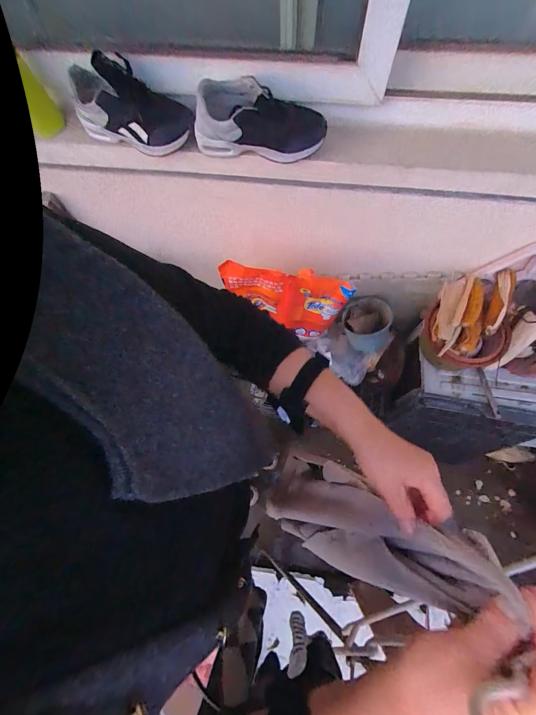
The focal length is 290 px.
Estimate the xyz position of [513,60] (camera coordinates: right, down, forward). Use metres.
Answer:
(0.399, -0.483, 0.477)

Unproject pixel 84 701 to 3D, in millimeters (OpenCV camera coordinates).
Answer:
(-100, 187, 159)

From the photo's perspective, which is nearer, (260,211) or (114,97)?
(114,97)

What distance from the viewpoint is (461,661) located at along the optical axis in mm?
194

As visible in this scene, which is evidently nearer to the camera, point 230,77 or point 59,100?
point 230,77

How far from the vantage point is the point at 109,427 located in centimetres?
18.3

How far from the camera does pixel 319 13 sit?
675 mm

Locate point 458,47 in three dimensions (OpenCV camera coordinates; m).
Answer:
(0.306, -0.497, 0.471)

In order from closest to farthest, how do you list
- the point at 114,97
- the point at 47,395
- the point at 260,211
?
the point at 47,395 < the point at 114,97 < the point at 260,211

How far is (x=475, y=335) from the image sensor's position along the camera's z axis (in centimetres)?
70.1

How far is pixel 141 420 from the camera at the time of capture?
8.15 inches

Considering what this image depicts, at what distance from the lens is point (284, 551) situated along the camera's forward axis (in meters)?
1.16

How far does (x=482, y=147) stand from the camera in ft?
1.80

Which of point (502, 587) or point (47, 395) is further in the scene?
point (502, 587)

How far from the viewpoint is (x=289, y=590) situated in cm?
108.9

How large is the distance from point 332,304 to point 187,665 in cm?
73.2

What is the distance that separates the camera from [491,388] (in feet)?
2.64

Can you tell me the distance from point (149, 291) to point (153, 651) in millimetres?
251

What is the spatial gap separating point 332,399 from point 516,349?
626 mm

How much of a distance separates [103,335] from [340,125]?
0.62 m

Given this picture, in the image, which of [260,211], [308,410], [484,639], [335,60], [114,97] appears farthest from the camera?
[260,211]

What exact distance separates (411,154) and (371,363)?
56.2 cm

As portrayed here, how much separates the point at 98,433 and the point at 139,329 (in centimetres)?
8.1
